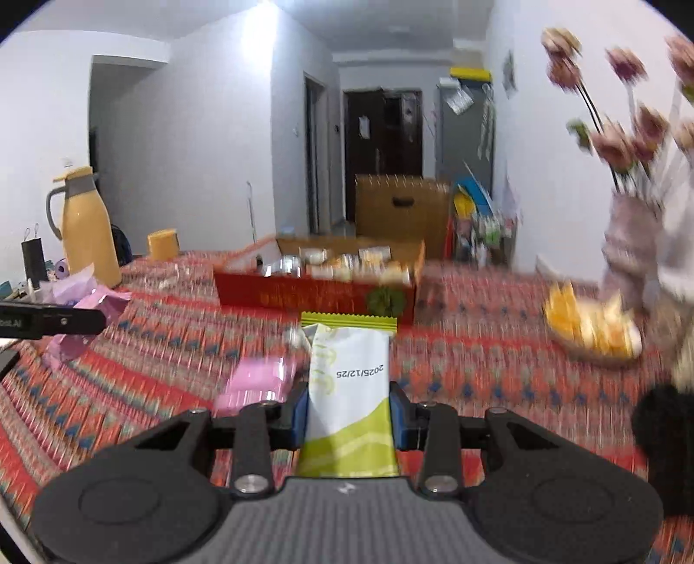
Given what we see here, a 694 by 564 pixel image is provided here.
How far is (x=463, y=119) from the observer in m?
2.49

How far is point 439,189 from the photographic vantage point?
1206 mm

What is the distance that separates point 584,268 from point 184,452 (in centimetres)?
120.3

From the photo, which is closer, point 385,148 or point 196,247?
point 196,247

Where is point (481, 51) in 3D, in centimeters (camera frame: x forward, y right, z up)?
(248.5, 148.7, 292.9)

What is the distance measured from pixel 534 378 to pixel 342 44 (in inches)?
187.41

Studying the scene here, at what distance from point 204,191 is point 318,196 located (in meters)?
1.58

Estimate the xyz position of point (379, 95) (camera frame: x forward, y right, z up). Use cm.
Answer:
(383.2, 43.4, 310.3)

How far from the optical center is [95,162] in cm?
311.5

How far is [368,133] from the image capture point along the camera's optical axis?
4146 millimetres

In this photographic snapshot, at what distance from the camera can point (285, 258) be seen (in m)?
0.70

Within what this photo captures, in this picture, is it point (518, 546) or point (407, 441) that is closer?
point (518, 546)

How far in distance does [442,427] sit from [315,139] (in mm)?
4283

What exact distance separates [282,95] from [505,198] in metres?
2.29

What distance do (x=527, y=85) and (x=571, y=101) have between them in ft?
2.39

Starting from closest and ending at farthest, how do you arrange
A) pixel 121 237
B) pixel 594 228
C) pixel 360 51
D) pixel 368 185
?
pixel 594 228, pixel 368 185, pixel 121 237, pixel 360 51

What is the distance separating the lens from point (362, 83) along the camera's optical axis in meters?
3.91

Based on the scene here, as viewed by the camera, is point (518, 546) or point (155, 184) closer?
point (518, 546)

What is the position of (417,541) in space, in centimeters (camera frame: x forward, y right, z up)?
(4.1, 1.1, -3.6)

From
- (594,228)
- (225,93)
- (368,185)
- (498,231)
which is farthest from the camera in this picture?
(225,93)

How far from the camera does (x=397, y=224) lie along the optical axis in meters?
1.27

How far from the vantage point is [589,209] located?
833 mm

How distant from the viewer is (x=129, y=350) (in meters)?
0.40
